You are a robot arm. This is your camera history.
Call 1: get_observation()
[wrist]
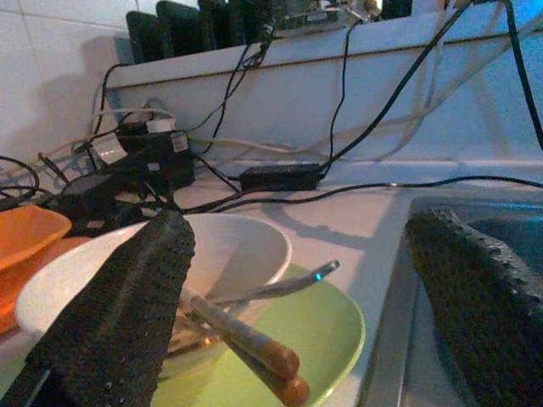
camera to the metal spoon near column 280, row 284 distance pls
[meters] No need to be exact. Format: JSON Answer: {"estimate_m": 0.17}
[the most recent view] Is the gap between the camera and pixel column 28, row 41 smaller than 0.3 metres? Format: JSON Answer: {"estimate": false}
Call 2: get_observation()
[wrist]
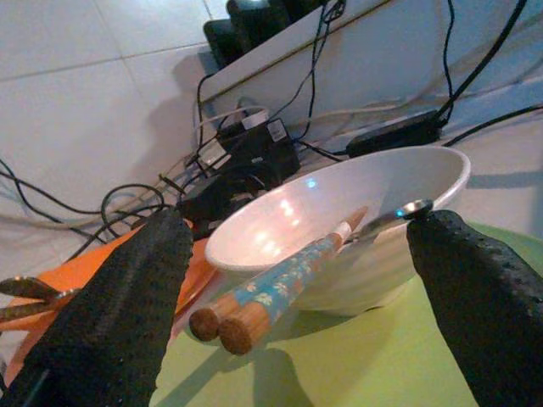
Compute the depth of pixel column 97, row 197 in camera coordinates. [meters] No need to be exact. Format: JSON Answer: {"estimate_m": 0.60}
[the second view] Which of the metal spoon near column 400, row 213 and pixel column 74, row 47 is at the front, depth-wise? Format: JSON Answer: {"estimate": "metal spoon near column 400, row 213"}
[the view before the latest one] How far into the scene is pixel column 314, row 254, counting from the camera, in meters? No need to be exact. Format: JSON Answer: {"estimate_m": 0.35}
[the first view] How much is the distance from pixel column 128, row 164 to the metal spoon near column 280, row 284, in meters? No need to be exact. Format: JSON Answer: {"estimate_m": 0.50}
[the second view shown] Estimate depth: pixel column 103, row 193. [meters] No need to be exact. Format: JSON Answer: {"estimate_m": 0.60}
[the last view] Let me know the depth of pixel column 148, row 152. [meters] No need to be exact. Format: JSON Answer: {"estimate_m": 0.68}
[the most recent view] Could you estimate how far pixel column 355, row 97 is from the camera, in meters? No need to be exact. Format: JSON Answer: {"estimate_m": 0.54}
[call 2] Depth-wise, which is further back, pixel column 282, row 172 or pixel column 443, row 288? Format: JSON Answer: {"estimate": "pixel column 282, row 172"}
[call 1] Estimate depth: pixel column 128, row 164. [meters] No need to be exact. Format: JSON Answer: {"estimate_m": 0.59}
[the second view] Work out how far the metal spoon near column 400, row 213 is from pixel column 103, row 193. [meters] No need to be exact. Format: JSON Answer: {"estimate_m": 0.61}
